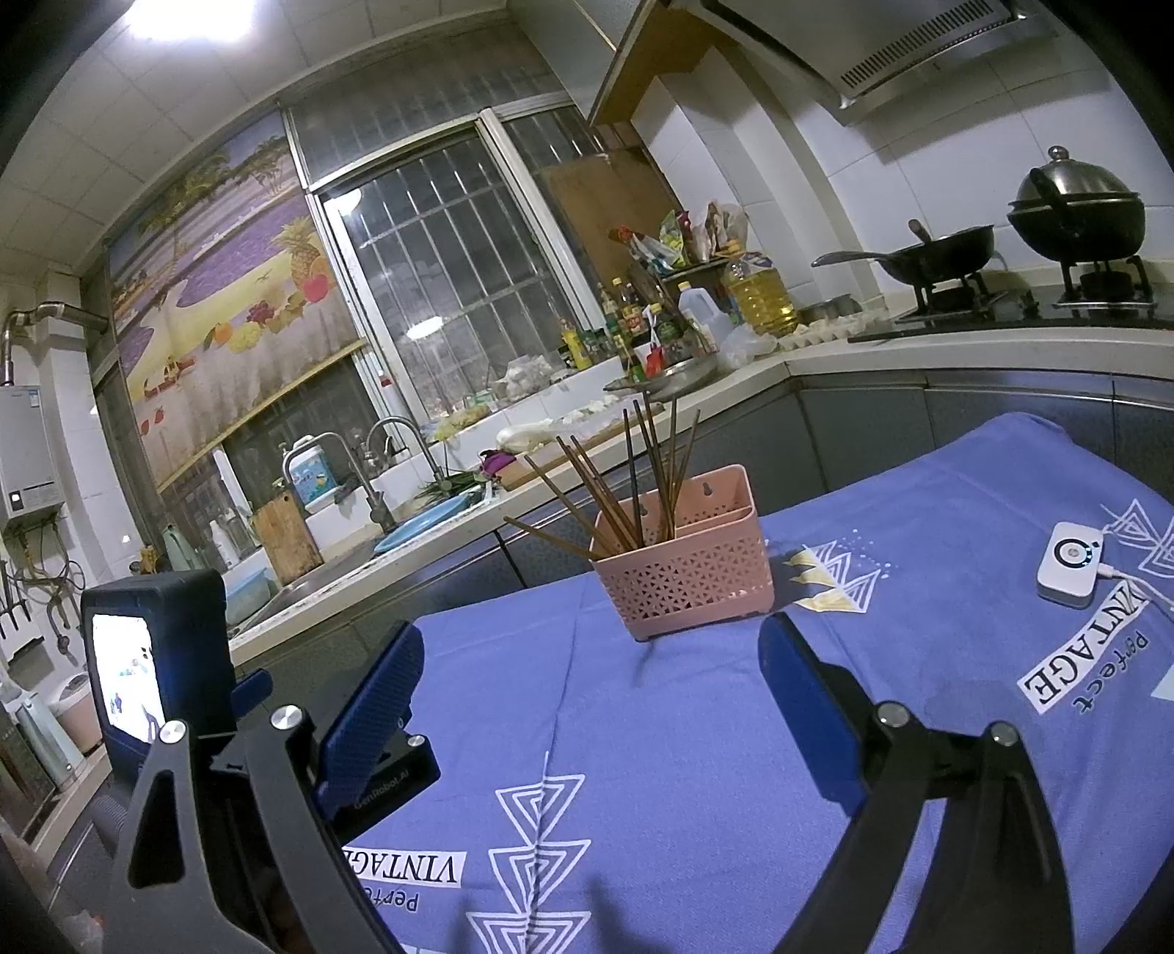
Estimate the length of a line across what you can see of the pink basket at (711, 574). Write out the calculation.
True size ≈ 15.5 cm
Edge pixels: (598, 575), (761, 535)
Apparent size = √((761 - 598)² + (575 - 535)²) = 168 px
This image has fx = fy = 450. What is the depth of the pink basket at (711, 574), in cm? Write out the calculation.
Distance from the camera = focal length × true size / apparent size = 450 × 15.5 / 168 = 41.5 cm
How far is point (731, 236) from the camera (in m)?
1.160
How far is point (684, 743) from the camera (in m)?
0.307
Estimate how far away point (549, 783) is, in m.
0.316
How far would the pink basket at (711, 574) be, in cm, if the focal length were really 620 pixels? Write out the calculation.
Distance from the camera = focal length × true size / apparent size = 620 × 15.5 / 168 = 57.2 cm
